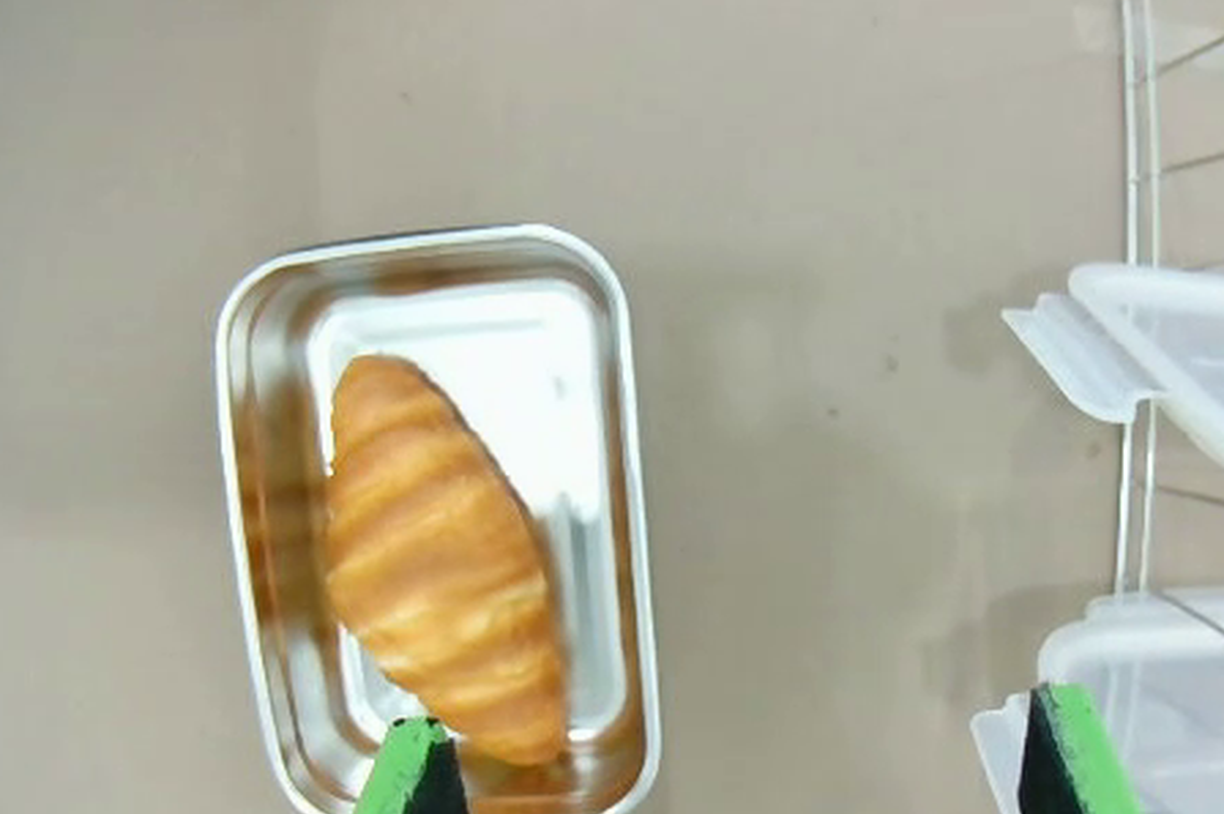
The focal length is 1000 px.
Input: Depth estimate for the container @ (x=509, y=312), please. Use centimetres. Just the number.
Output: 32.7
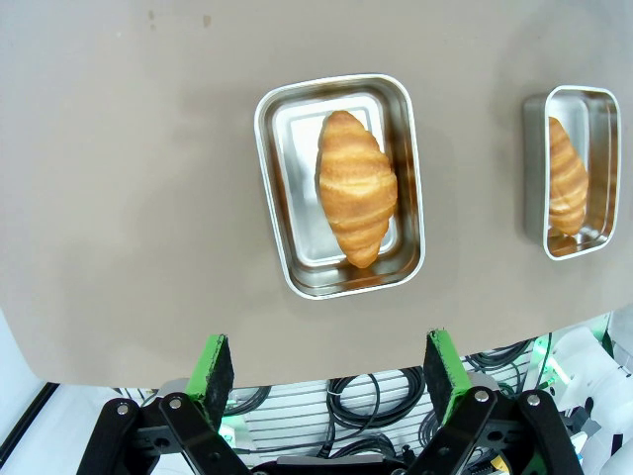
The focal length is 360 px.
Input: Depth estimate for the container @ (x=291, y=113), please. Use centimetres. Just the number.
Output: 31.5
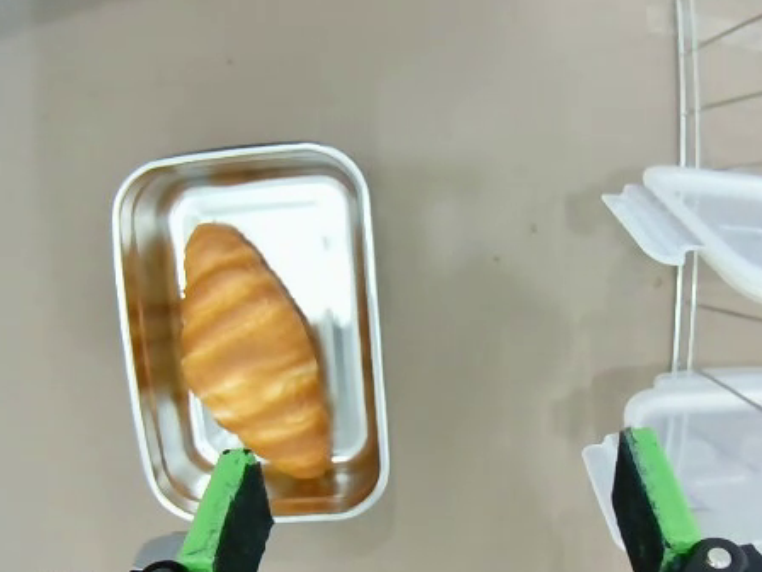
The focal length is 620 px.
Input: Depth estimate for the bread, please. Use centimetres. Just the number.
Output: 29.6
